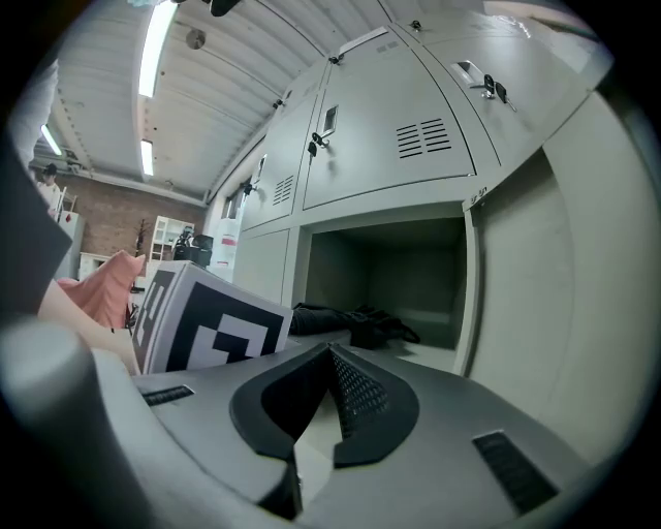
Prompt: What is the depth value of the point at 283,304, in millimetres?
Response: Its depth is about 269 millimetres.

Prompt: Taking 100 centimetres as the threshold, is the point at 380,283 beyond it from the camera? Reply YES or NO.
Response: NO.

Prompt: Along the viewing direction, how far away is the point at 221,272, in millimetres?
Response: Roughly 1285 millimetres.

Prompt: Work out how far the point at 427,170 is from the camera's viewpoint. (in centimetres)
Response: The camera is 14.6 centimetres from the point at 427,170.

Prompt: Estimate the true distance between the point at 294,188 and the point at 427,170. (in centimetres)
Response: Looks like 24.0 centimetres.

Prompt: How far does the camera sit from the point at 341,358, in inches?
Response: Somewhere near 3.4 inches.

